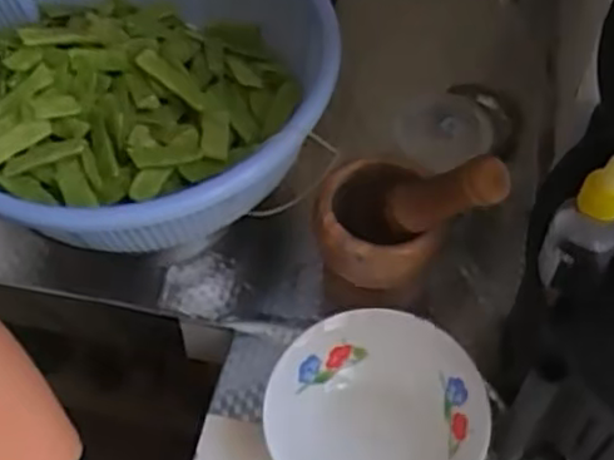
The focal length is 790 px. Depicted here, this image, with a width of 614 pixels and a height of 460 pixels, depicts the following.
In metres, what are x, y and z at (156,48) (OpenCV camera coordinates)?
(-0.121, -0.146, 0.639)

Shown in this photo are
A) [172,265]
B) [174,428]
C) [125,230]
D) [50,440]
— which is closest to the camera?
[50,440]

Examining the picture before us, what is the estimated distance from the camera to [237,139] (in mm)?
628

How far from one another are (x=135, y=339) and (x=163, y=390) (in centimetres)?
33.6

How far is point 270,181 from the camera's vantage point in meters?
0.550

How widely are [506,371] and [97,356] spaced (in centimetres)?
59.9

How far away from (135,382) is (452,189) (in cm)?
64.3

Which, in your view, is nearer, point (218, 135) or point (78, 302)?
point (218, 135)

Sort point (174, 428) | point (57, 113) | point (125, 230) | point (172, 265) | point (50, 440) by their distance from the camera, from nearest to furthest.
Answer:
point (50, 440), point (125, 230), point (57, 113), point (172, 265), point (174, 428)

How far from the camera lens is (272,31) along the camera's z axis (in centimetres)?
65.1

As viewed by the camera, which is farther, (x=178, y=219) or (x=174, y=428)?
(x=174, y=428)

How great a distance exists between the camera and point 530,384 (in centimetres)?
50.1

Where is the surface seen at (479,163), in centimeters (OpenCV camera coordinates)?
(11.0, -4.3, 50.1)

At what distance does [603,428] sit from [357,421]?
0.178 metres

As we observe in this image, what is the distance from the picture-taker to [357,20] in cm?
97.7

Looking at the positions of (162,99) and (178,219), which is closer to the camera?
(178,219)

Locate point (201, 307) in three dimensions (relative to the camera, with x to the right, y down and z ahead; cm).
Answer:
(-8.8, 6.5, 67.3)

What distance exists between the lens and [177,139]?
0.590 meters

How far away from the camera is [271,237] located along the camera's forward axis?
2.598 feet

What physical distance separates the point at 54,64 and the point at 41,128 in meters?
0.060

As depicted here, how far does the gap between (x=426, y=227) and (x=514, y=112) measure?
23.9cm

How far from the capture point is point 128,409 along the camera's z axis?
1.026 metres

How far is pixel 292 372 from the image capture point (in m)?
0.583
